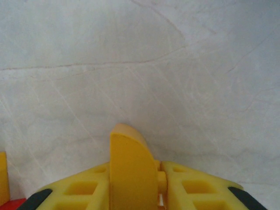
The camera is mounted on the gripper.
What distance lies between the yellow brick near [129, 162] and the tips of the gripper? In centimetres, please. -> 2.2
